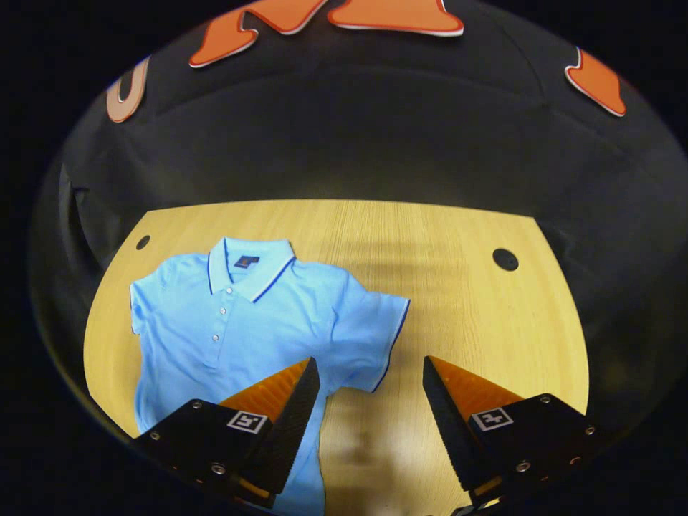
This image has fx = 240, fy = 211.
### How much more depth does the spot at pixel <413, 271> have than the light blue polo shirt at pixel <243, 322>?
About 4.3 cm further away.

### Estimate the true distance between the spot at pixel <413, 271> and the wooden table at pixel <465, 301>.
About 9.1 cm.

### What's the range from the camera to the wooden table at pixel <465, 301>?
It's about 28.2 cm away.

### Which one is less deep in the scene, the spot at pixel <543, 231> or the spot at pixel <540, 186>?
The spot at pixel <540, 186>, it seems.

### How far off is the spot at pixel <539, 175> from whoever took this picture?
Around 26.6 cm.

